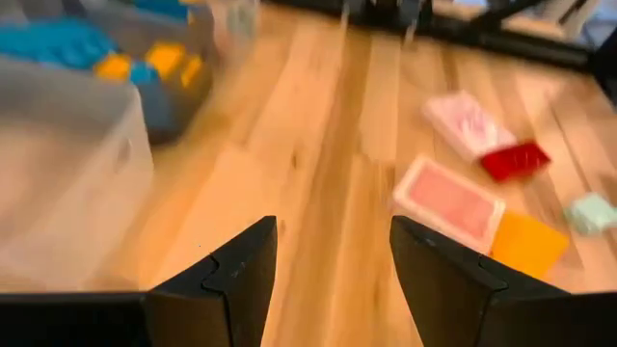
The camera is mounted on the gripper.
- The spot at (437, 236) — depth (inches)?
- 3.5 inches
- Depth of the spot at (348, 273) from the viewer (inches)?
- 9.8 inches
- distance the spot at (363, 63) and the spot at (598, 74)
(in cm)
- 38.3 centimeters
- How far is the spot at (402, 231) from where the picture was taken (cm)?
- 9.5 centimeters
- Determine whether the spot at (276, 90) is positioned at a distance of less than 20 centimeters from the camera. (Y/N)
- N
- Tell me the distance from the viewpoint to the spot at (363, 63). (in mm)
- 441 millimeters
